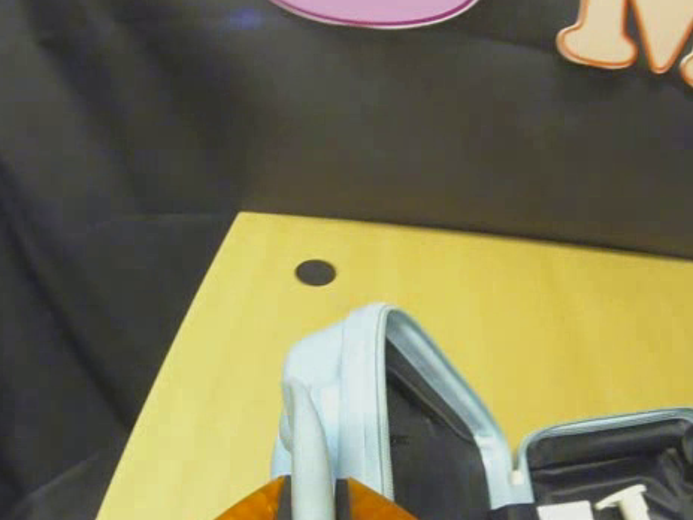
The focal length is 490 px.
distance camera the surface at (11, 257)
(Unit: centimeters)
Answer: 62.3cm
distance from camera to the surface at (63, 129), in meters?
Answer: 0.575m
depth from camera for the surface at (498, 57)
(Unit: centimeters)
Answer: 52.9cm
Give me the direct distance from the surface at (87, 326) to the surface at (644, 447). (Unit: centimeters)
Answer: 88.0cm
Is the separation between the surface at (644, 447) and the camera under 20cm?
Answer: no
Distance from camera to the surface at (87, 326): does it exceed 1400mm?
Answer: no
